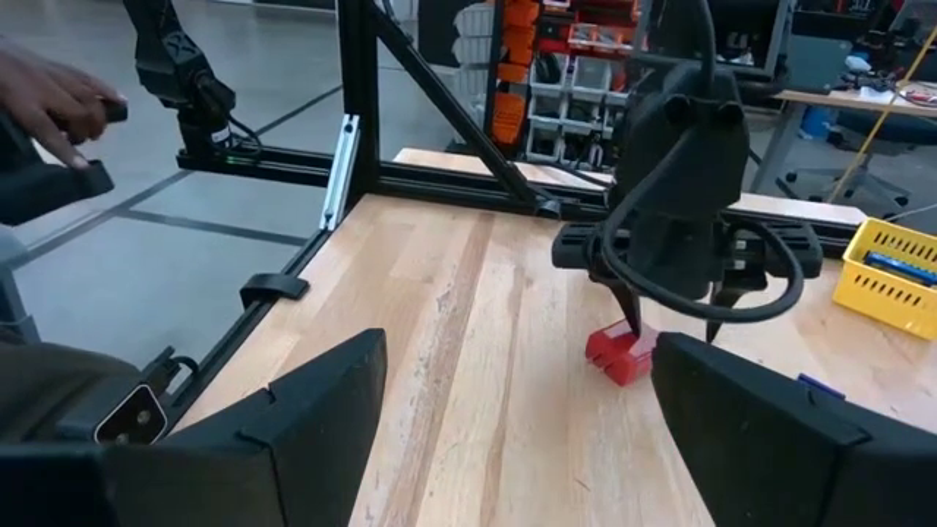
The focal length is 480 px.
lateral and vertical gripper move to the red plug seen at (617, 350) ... Right by 0.111 metres and down by 0.148 metres
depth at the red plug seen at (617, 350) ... 0.395 metres
